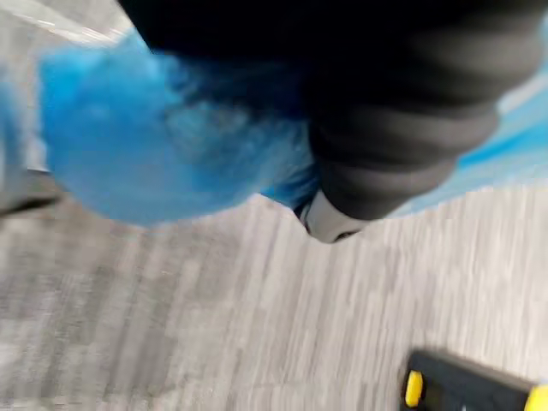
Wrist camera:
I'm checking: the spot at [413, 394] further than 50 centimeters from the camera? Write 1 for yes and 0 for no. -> 1
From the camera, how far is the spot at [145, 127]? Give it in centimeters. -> Estimated at 5.4 centimeters.
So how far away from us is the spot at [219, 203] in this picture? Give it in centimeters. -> 9.1 centimeters.
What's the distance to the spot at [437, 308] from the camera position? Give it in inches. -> I'd say 48.0 inches.
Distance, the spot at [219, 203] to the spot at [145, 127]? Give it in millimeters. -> 41 millimeters
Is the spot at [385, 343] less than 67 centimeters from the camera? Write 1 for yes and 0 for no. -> 0
